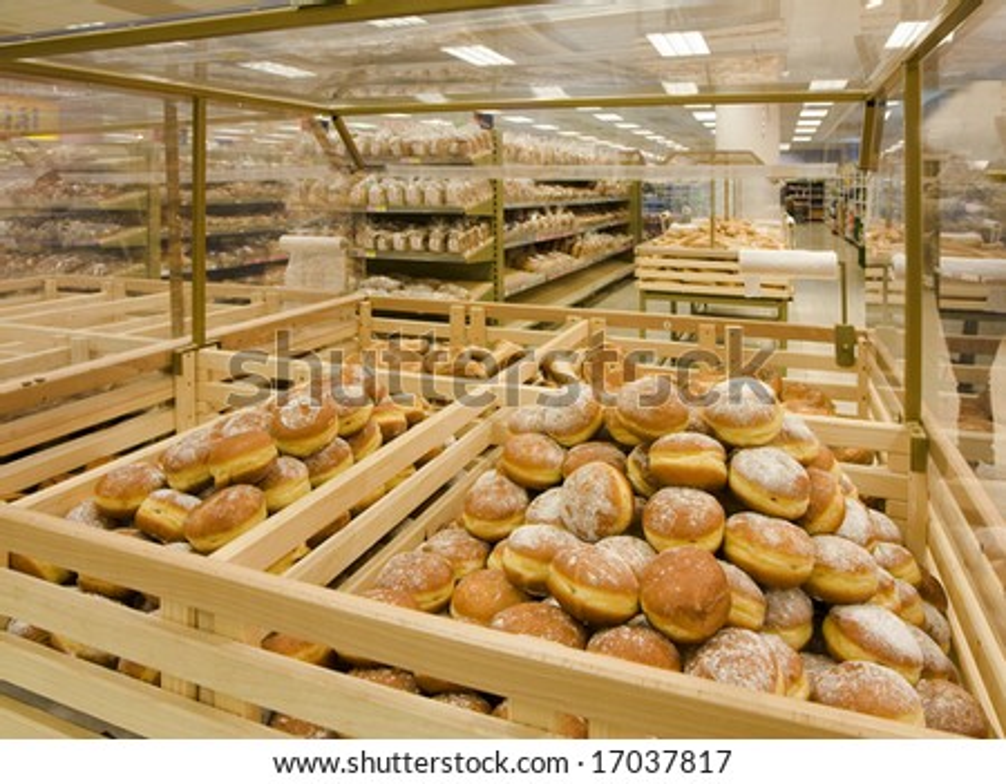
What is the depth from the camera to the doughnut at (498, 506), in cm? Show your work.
Edge pixels: (512, 481), (474, 536)
Real size parallel to the image plane ≈ 11.7 cm
Size in the image = √((512 - 474)² + (536 - 481)²) = 67 px
Focal length ≈ 760 px
Depth = focal length · real size / size in the image = 760 · 11.7 / 67 = 132.7 cm
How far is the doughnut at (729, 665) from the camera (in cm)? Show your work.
Edge pixels: (687, 663), (784, 685)
Real size parallel to the image plane ≈ 11.7 cm
Size in the image = √((784 - 687)² + (685 - 663)²) = 99 px
Depth = focal length · real size / size in the image = 760 · 11.7 / 99 = 89.8 cm
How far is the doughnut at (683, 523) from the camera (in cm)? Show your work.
Edge pixels: (641, 519), (726, 519)
Real size parallel to the image plane ≈ 12.0 cm
Size in the image = 726 - 641 = 85 px
Depth = focal length · real size / size in the image = 760 · 12.0 / 85 = 107.3 cm
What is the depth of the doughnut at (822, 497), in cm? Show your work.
Edge pixels: (828, 471), (820, 534)
Real size parallel to the image plane ≈ 9.9 cm
Size in the image = √((828 - 820)² + (534 - 471)²) = 64 px
Depth = focal length · real size / size in the image = 760 · 9.9 / 64 = 117.6 cm
